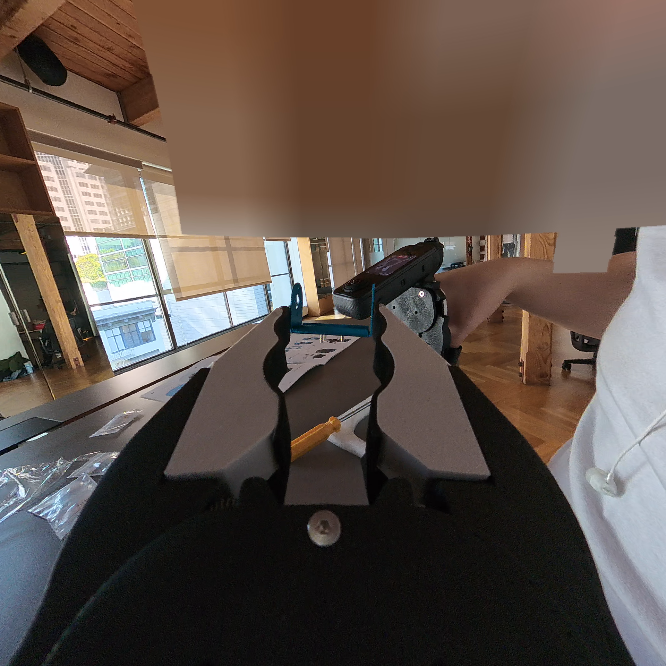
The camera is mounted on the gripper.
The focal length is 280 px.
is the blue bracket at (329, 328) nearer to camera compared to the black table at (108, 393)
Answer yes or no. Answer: yes
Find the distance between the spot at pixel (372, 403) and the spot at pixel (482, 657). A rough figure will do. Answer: 5 cm
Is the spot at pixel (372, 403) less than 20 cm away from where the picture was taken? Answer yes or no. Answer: yes
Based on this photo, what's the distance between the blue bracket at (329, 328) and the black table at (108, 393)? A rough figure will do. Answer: 64 cm
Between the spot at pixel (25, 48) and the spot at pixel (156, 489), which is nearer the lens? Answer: the spot at pixel (156, 489)
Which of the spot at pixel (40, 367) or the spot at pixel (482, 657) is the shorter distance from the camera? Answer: the spot at pixel (482, 657)
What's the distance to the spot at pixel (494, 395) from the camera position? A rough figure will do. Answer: 239 cm
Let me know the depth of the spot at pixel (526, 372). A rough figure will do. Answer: 246 cm
